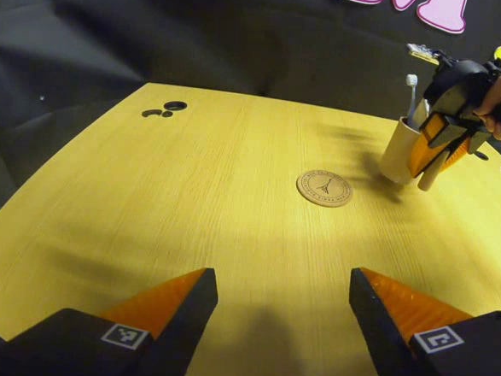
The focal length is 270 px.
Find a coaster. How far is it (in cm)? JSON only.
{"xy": [325, 187], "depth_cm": 41.2}
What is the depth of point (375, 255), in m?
0.31
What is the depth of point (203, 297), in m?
0.13
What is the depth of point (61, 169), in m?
0.31
